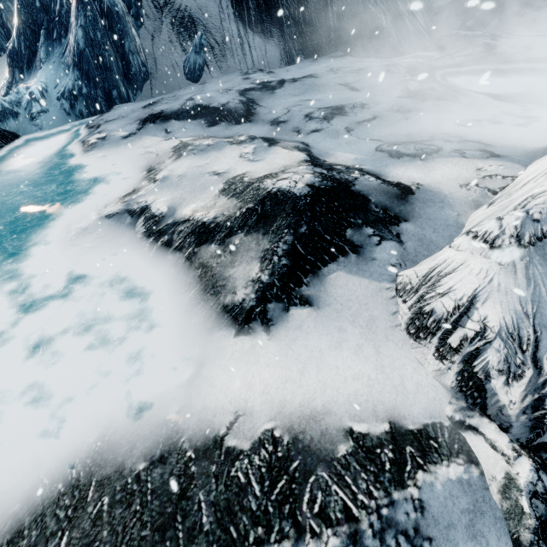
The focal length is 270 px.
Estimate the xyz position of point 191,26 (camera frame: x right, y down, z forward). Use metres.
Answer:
(-4.63, -13.90, 15.37)

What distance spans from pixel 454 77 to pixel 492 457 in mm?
16801

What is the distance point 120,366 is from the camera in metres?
3.88

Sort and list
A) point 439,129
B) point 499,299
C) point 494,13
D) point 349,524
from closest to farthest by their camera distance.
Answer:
point 349,524, point 499,299, point 439,129, point 494,13

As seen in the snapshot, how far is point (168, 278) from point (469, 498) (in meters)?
4.72

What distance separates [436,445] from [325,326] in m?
1.67

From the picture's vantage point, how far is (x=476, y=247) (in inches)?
133

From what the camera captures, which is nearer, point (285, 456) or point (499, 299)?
point (285, 456)

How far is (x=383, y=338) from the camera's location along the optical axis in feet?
11.5

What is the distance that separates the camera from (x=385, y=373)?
3.22 metres

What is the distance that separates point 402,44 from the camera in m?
17.2

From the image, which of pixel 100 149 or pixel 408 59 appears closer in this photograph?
pixel 100 149

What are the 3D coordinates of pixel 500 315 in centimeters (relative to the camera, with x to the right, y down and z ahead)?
(237, 44, 286)

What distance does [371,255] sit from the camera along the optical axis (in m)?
4.38

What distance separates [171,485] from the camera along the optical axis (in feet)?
8.30

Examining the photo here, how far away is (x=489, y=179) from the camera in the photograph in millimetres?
5555

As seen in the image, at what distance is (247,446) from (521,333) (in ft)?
9.80

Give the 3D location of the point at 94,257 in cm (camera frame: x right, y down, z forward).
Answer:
(-362, -32, 553)

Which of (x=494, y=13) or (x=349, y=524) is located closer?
(x=349, y=524)

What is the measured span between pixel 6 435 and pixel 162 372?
1929mm

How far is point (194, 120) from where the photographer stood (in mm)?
10352

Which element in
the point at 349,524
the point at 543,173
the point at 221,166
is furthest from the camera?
the point at 221,166

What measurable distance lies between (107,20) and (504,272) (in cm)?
2013
